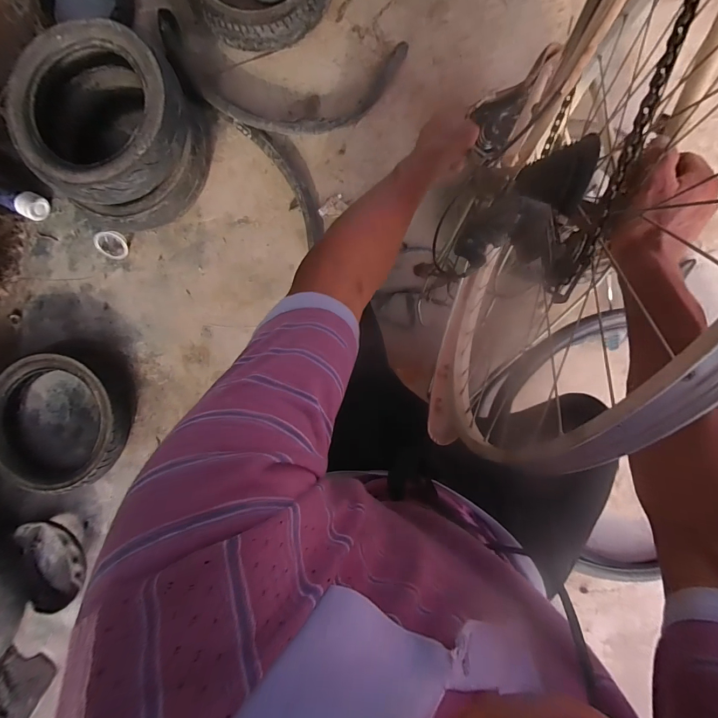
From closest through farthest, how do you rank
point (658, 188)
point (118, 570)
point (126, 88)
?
point (118, 570)
point (658, 188)
point (126, 88)

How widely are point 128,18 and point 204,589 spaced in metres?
1.322

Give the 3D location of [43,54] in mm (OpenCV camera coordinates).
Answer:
(-686, -661, 726)

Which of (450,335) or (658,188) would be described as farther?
(450,335)

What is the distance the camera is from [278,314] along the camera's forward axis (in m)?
0.298

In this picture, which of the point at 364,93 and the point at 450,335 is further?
the point at 364,93

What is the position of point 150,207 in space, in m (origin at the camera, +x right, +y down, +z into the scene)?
(-0.497, -0.361, 0.818)

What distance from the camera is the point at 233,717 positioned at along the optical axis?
0.443 feet

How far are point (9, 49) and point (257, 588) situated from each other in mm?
1429

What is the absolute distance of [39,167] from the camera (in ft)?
2.330

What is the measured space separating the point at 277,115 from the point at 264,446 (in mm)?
924

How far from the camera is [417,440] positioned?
0.538 metres

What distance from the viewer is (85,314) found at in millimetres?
937

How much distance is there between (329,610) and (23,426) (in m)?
1.146

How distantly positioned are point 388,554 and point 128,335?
0.928m

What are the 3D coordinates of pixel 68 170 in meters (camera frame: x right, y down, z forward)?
(-0.601, -0.390, 0.702)

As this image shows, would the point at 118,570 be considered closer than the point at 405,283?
Yes

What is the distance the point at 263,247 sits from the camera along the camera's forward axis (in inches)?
34.89

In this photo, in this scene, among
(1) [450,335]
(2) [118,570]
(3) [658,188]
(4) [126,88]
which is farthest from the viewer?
(4) [126,88]

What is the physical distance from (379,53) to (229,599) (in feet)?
3.671

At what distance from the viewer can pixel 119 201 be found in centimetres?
77.6

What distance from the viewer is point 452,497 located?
542mm

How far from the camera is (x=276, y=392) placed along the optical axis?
235 millimetres
